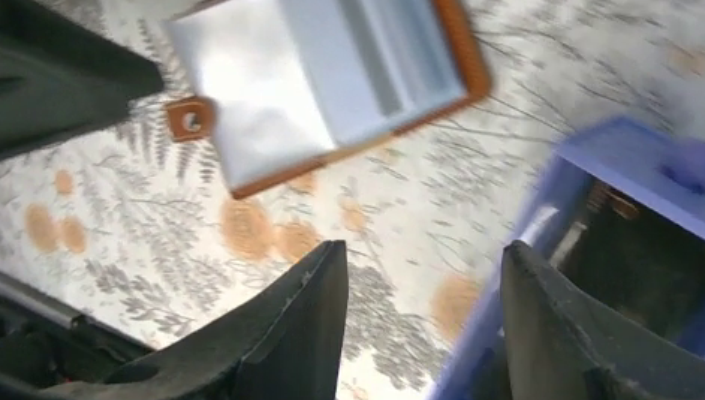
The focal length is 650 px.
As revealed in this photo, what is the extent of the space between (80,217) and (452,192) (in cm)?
30.1

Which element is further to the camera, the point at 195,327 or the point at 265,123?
the point at 195,327

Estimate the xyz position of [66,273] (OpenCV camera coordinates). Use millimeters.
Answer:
(-212, 54, 512)

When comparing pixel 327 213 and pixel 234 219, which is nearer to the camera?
pixel 327 213

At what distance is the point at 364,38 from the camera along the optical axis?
288 millimetres

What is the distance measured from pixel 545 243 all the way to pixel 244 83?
6.74 inches

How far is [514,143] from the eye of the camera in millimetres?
280

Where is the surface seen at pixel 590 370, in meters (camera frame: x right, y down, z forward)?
(0.028, 0.020, 0.073)

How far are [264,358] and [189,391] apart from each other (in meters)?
0.018

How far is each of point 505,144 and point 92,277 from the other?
0.342 m

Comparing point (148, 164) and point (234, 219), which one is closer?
point (234, 219)

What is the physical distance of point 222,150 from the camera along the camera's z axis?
336 millimetres

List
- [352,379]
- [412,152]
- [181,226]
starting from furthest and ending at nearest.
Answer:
[181,226]
[352,379]
[412,152]

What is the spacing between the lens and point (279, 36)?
0.330m

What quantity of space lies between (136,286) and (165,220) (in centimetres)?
6.5

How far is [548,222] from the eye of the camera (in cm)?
24.7

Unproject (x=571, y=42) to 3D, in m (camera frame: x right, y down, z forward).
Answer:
(0.089, -0.064, 0.254)

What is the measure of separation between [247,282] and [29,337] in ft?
0.772

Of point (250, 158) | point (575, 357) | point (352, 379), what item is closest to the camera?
point (575, 357)

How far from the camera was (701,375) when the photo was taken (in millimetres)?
69

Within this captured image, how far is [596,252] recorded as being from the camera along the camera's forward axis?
0.820 feet

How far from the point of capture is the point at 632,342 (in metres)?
0.084

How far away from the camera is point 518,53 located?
26.9 centimetres
